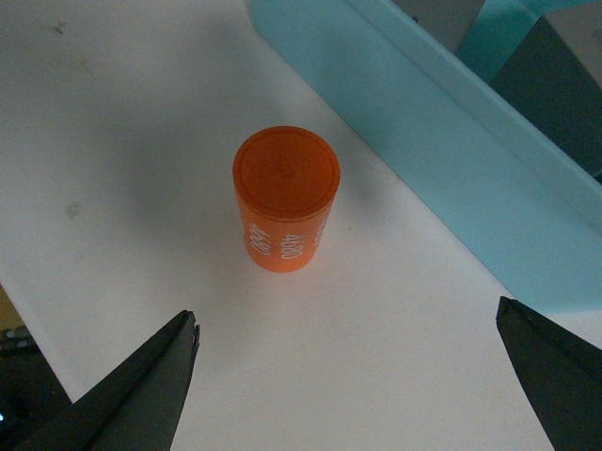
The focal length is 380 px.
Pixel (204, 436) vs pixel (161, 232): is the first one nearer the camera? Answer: Yes.
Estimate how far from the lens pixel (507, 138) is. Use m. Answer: About 0.161 m.
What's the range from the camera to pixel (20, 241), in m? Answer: About 0.217 m.
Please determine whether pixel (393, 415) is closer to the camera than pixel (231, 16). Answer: Yes.
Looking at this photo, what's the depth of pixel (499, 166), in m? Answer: About 0.175 m.
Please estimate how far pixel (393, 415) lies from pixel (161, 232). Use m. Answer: About 0.170 m.
